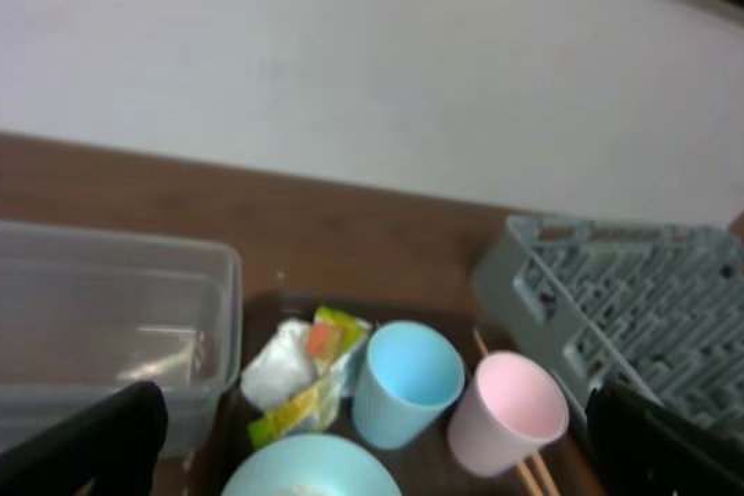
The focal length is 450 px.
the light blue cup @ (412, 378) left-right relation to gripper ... right
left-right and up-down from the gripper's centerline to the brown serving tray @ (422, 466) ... right by 34 mm, then down by 245 mm
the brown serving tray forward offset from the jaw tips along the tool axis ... 176 mm
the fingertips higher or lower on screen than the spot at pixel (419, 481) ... higher
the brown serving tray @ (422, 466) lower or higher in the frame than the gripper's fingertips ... lower
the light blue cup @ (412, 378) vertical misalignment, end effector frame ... down by 188 mm
